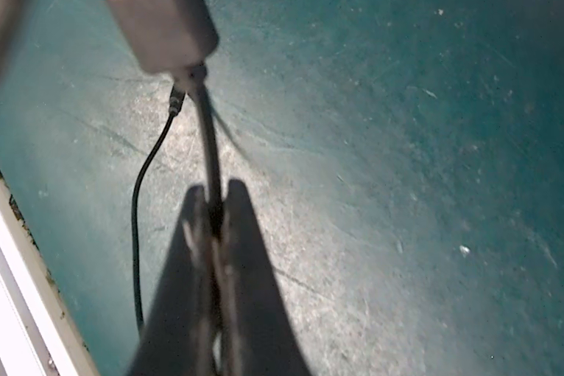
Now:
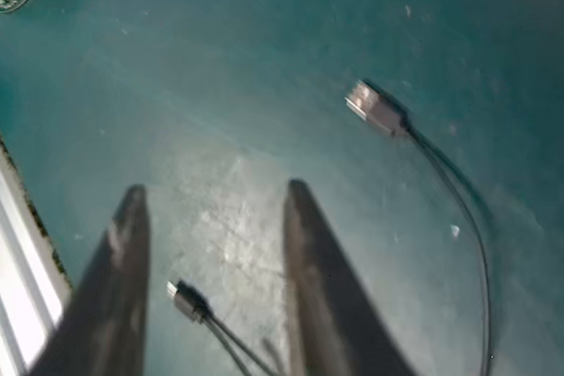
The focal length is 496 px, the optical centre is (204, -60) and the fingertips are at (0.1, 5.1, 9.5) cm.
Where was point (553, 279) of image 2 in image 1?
[560, 310]
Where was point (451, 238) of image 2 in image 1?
[459, 256]
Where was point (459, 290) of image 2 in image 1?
[462, 307]
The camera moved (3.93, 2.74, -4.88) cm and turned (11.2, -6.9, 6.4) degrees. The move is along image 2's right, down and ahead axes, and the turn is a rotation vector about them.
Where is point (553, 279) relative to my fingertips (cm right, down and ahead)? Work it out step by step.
In image 1: (560, 310)
Lens distortion: small
Corrected for the turn = (560, 310) rotated by (-11.2, 6.9, -6.4) degrees = (810, 489)
Parallax in x = 810 − 553 = 257 px
Pixels from centre = 810 − 204 = 606 px
Depth = (focal length × move right − pixels from centre × move ahead) / parallax = (496 × 3.93 − 606 × (-4.88)) / 257 = (1949.28 − (-2957.28)) / 257 = 4906.56 / 257 = 19.1 cm
Right of the camera ≈ 13.4 cm
Down from the camera ≈ 12.2 cm
Offset = (right, down, depth) − fingertips = (13.4, 12.2, 19.1) − (0.1, 5.1, 9.5) = (13.3, 7.1, 9.6) cm
Between the fingers? no
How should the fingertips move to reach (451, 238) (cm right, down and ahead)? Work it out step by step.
In image 1: (459, 256)
Lens distortion: small
Corrected for the turn = (459, 256) rotated by (-11.2, 6.9, -6.4) degrees = (643, 407)
Parallax in x = 643 − 451 = 192 px
Pixels from centre = 643 − 204 = 439 px
Depth = (focal length × move right − pixels from centre × move ahead) / parallax = (496 × 3.93 − 439 × (-4.88)) / 192 = (1949.28 − (-2142.32)) / 192 = 4091.6 / 192 = 21.3 cm
Right of the camera ≈ 10.6 cm
Down from the camera ≈ 11.9 cm
Offset = (right, down, depth) − fingertips = (10.6, 11.9, 21.3) − (0.1, 5.1, 9.5) = (10.5, 6.8, 11.8) cm
Between the fingers? no
